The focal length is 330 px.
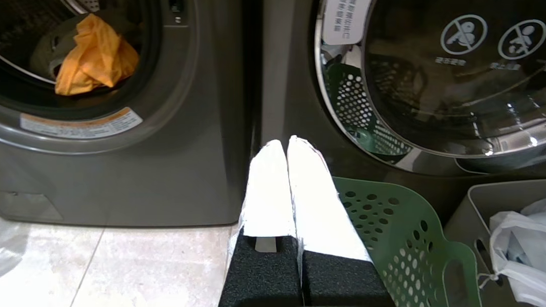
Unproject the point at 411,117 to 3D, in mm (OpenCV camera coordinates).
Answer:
(225, -59, 545)

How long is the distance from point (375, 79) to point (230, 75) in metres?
0.23

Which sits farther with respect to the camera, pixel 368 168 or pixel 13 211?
pixel 13 211

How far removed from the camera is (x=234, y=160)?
0.69 meters

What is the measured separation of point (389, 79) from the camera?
19.46 inches

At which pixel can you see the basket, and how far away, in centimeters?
(399, 236), 64.3 centimeters

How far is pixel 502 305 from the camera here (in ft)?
1.75

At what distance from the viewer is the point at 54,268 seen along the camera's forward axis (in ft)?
2.51

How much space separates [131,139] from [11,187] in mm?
358

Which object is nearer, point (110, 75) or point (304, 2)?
point (304, 2)

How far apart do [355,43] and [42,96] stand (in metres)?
0.60

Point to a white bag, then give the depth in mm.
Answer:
(531, 252), 514 mm

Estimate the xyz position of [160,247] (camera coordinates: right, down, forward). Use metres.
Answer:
(-0.285, 0.238, 0.820)

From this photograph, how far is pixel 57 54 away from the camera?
0.65 m

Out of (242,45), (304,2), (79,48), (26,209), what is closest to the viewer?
(304,2)

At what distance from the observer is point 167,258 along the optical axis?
0.80 meters

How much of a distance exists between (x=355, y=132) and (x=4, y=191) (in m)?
0.79

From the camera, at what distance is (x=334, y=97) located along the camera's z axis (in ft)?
1.71

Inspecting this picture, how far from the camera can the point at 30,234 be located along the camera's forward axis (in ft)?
2.69
